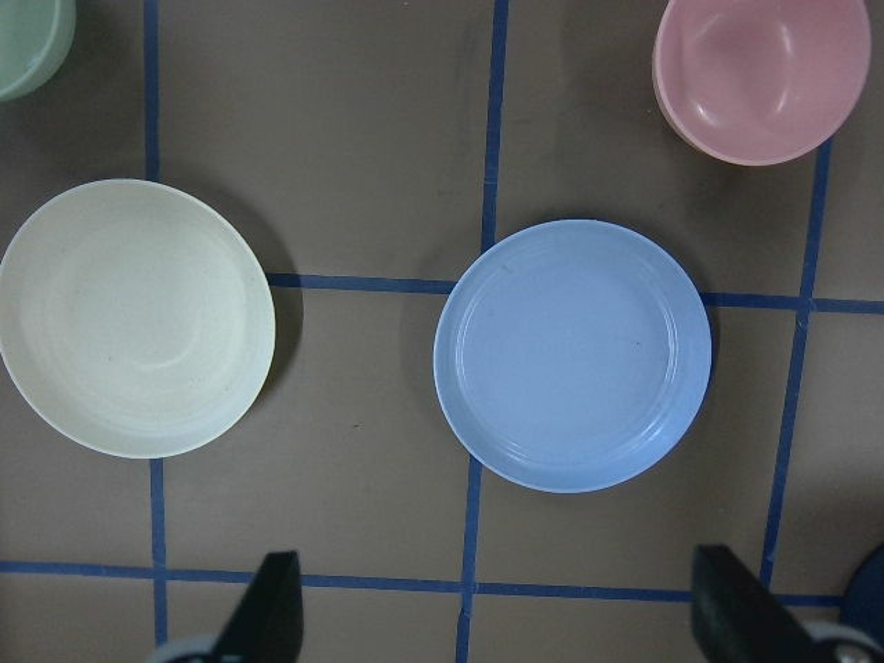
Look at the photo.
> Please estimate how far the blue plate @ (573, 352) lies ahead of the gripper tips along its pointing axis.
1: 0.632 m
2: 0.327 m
2
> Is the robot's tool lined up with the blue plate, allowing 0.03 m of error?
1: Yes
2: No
2
